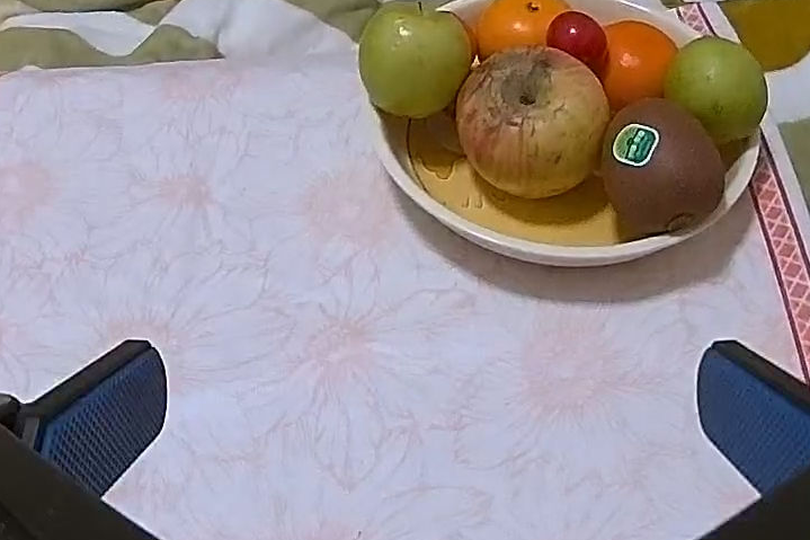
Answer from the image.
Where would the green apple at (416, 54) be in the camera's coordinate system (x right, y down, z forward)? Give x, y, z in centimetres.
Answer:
(-0.4, -4.5, 39.6)
